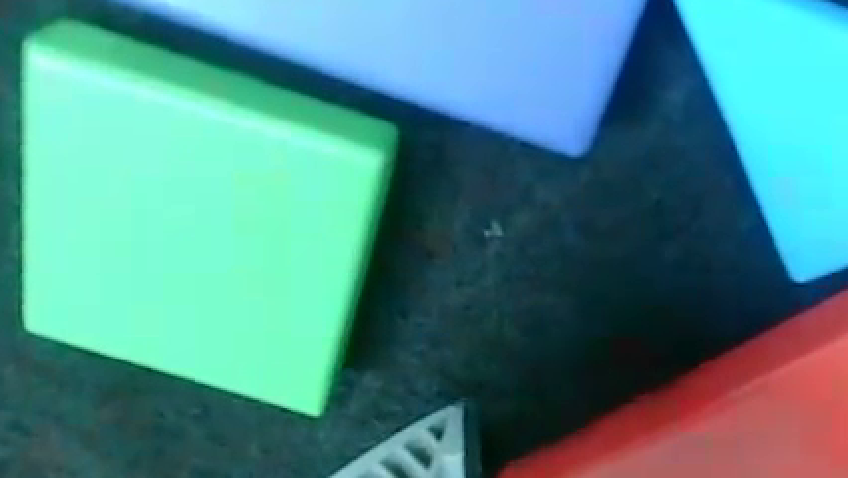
the green square width (real) (cm):
3.5
Euclidean the black table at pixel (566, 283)–the green square at pixel (200, 216) (cm):
4.1
the black table distance from lens (cm):
10.7
